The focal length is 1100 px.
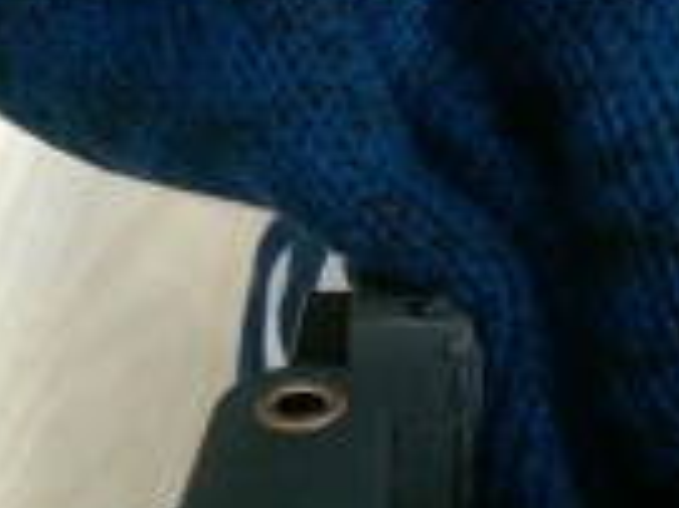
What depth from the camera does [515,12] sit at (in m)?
0.08

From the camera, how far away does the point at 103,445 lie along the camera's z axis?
0.949 ft

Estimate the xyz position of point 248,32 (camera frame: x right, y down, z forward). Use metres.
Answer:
(-0.007, -0.017, 0.082)

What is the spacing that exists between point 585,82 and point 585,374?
22mm

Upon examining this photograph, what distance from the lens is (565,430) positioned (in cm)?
8.3

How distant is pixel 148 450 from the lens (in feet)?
0.95

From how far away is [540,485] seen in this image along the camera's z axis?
3.28 inches

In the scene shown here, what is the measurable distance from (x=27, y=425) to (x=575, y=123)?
0.24 m

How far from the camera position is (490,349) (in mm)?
83

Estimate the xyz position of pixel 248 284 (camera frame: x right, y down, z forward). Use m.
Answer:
(-0.023, 0.008, 0.300)

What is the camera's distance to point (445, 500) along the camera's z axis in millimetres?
82

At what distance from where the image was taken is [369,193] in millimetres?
82

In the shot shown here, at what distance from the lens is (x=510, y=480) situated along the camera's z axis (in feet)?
0.28

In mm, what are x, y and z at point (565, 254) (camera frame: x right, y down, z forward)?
(17, 0, 81)
